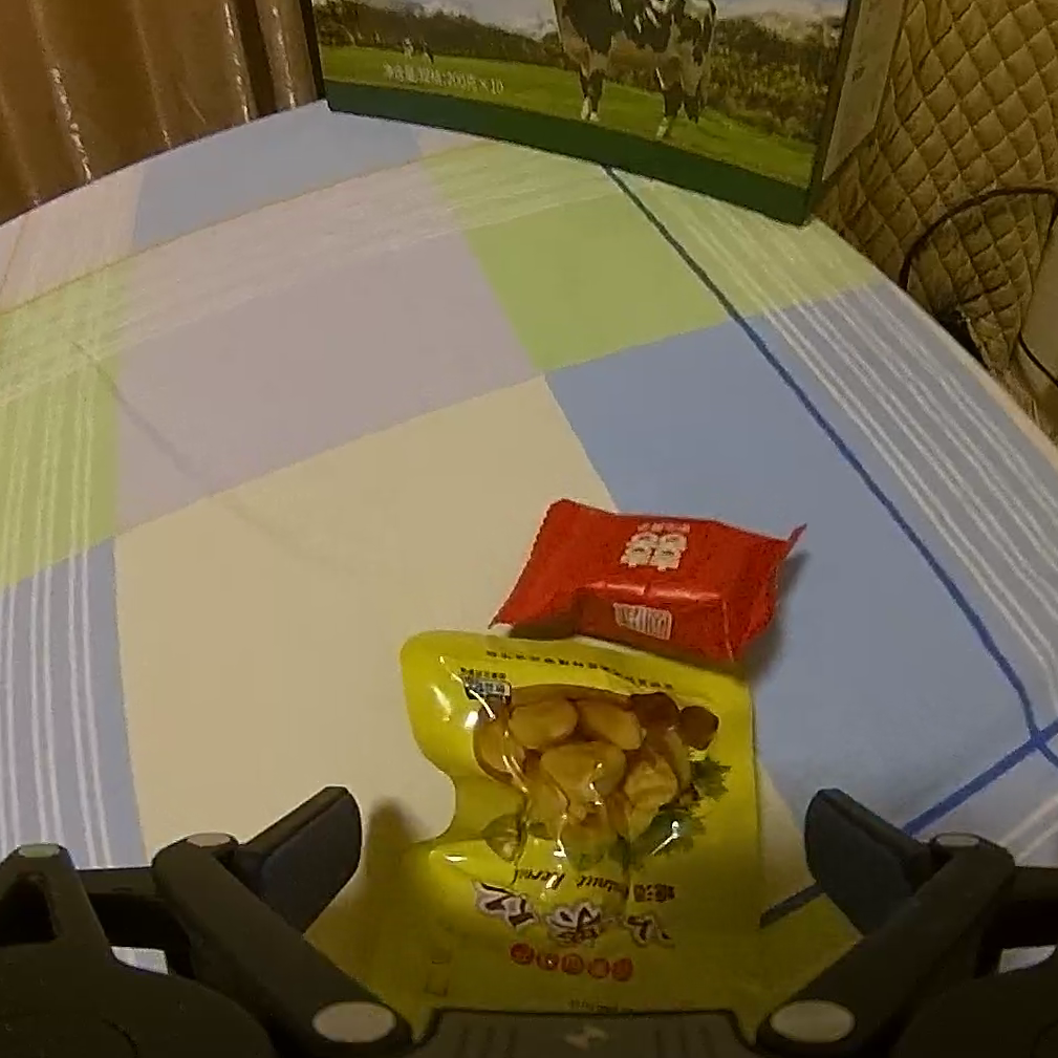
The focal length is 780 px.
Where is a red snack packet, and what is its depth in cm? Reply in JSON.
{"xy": [657, 579], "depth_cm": 17.3}
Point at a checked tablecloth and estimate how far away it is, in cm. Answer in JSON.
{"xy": [290, 385], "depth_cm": 23.8}
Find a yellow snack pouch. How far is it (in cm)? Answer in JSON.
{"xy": [595, 783], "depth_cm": 15.5}
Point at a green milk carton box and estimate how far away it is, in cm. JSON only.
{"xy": [605, 60], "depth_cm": 27.0}
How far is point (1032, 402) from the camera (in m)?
0.72
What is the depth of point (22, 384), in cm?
24.2
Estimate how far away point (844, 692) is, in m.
0.19
